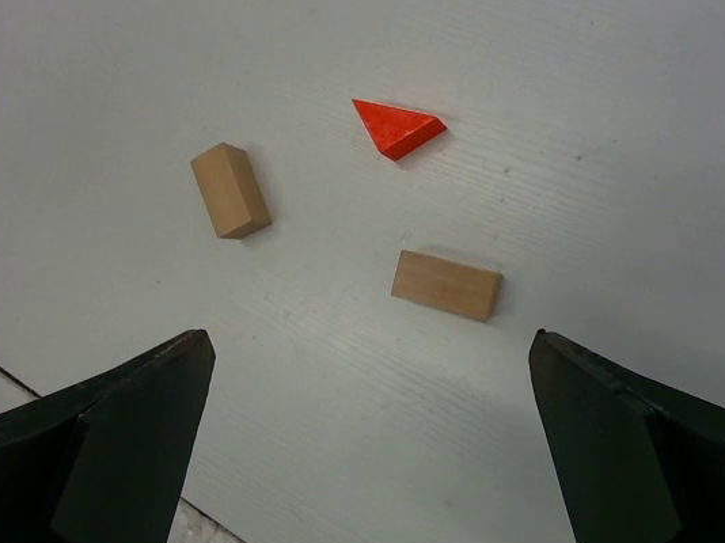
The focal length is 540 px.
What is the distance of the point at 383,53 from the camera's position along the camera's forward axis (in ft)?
0.974

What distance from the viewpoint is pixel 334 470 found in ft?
1.023

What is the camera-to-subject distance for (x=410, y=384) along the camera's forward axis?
0.295 meters

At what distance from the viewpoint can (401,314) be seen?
29.7cm

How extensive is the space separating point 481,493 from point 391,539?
0.060m

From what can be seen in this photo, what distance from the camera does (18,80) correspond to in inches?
15.39

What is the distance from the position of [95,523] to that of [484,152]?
0.243 metres

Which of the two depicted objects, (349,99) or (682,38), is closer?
(682,38)

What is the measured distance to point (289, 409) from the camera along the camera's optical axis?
0.321 meters

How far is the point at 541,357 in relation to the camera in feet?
0.455

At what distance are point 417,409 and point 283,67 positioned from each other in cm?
21.4

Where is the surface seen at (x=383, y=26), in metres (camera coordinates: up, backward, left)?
(0.137, -0.297, -0.012)

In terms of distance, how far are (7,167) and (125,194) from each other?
114 mm

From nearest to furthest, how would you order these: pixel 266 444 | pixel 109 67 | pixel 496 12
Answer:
pixel 496 12
pixel 266 444
pixel 109 67

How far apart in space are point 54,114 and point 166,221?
0.125m

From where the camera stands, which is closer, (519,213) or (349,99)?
(519,213)

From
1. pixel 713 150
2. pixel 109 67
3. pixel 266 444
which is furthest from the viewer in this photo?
pixel 109 67

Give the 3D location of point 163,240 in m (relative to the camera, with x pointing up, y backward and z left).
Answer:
(0.020, -0.349, 0.130)

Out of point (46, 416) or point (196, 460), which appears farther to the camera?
point (196, 460)

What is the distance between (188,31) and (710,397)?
0.359 metres

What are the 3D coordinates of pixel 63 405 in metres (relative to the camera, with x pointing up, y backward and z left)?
(-0.023, -0.091, 0.051)

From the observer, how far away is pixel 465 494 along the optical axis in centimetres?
28.7

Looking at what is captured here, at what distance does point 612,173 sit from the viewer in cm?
25.9
